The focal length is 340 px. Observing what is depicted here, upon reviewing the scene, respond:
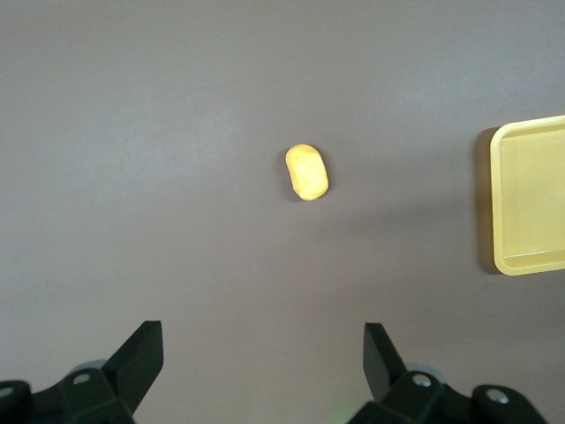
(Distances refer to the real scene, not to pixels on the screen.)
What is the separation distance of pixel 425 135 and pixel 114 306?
646mm

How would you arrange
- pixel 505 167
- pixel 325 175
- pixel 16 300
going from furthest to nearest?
pixel 16 300 → pixel 505 167 → pixel 325 175

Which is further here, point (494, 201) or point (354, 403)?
point (354, 403)

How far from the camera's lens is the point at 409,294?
0.628 metres

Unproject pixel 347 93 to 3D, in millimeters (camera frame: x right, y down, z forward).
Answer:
(104, -205, 571)

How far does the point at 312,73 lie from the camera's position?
567mm

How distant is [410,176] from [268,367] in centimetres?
44.4

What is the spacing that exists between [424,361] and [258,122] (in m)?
0.541

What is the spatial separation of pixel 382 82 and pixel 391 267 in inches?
12.63

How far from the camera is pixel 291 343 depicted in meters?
0.649

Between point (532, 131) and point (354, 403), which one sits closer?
point (532, 131)

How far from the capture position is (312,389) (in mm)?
664

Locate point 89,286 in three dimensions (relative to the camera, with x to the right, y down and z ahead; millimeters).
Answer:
(-368, 133, 638)

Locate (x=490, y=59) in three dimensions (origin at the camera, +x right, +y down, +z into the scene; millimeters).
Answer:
(338, -257, 558)

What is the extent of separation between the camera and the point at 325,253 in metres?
0.618

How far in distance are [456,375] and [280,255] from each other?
0.414 meters

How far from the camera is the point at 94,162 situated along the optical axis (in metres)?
0.598

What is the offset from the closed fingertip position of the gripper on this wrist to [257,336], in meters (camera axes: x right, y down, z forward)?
(-0.043, 0.166, 0.483)

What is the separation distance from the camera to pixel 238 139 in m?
0.587

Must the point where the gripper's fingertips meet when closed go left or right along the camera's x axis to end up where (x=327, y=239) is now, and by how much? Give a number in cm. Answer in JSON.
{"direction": "right", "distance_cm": 8.7}

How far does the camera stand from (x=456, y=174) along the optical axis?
0.589 metres

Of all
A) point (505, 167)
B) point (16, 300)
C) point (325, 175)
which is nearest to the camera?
point (325, 175)

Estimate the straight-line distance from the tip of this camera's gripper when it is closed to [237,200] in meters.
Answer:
0.456

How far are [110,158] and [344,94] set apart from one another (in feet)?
1.373

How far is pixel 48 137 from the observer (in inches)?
23.25

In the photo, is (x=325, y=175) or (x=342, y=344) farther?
(x=342, y=344)

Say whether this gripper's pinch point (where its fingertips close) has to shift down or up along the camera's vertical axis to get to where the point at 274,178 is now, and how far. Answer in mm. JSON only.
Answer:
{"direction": "up", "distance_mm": 126}
